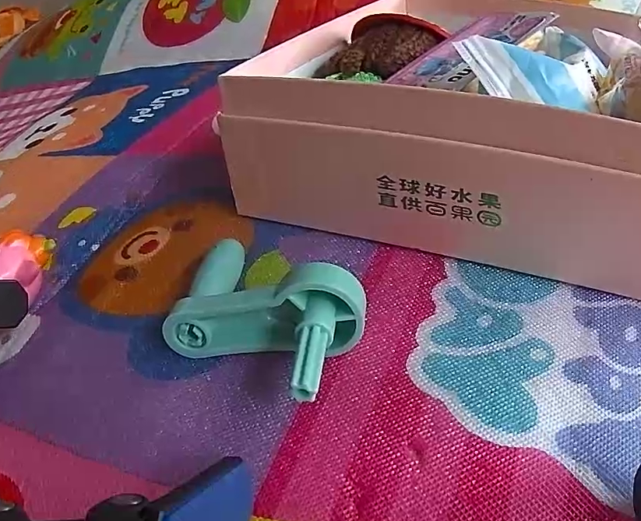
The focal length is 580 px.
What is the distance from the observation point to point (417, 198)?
0.215 meters

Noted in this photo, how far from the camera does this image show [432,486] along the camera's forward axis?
0.476ft

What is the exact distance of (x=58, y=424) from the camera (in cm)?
18.5

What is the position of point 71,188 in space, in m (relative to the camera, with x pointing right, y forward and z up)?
(-0.155, 0.335, 0.047)

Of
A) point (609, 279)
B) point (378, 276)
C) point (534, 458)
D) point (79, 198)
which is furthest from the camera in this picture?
point (79, 198)

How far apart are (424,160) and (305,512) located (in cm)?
12.5

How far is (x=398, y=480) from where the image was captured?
14.9 centimetres

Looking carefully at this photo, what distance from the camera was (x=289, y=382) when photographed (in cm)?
18.5

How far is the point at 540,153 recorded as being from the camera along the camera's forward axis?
0.181 metres

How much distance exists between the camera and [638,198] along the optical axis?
16.8cm

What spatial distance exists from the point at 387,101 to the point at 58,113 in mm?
401

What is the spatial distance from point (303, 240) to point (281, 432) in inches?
3.95

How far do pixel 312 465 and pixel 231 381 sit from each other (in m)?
0.045

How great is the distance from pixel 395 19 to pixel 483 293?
15.7 centimetres

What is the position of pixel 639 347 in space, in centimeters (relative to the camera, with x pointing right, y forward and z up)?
(10.6, 17.2, -2.8)

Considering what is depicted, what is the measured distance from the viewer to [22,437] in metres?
0.182

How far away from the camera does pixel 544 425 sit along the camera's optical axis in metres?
0.155

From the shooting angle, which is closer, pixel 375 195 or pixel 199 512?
pixel 199 512

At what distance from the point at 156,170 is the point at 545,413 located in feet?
0.856

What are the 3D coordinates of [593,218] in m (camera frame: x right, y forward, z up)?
(0.091, 0.181, 0.016)

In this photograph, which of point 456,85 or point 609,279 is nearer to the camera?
point 609,279

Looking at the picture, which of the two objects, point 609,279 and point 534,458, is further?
point 609,279

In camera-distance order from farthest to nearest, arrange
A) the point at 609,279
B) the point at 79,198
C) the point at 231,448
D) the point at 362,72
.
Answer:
1. the point at 79,198
2. the point at 362,72
3. the point at 609,279
4. the point at 231,448
